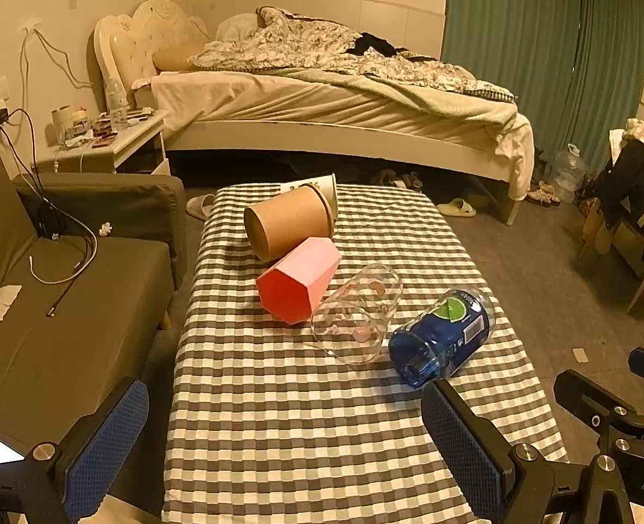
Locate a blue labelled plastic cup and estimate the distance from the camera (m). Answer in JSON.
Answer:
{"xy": [442, 337], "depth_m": 0.281}

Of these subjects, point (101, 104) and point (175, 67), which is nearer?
point (101, 104)

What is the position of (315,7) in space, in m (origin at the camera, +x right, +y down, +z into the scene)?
(0.022, -2.119, 2.190)

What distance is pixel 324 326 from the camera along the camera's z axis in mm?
356

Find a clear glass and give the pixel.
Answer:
(358, 313)

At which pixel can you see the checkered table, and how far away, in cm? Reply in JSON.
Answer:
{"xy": [296, 436], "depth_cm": 25.7}

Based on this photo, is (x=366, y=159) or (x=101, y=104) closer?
(x=101, y=104)

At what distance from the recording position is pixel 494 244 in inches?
59.64

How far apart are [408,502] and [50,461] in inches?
10.40

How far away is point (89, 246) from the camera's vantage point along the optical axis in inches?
28.26

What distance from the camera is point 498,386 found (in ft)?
1.026

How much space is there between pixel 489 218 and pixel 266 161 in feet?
4.128

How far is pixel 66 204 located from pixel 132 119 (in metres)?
0.502

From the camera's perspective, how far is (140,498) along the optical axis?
0.524 metres

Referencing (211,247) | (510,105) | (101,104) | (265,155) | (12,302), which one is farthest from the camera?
(265,155)

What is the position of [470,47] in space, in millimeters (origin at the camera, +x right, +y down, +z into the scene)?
(1414, -1973, 2386)

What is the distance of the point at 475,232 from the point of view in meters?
1.566

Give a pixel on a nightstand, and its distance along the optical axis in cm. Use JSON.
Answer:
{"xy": [106, 142], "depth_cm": 88.6}

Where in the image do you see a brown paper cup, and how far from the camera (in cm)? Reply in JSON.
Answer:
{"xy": [288, 229], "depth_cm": 39.0}

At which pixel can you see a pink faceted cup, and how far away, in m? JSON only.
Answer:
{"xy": [298, 279], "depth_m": 0.319}

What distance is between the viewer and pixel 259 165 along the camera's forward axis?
1680 millimetres

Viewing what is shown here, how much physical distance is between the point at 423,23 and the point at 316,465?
3.152 m

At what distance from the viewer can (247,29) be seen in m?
1.563
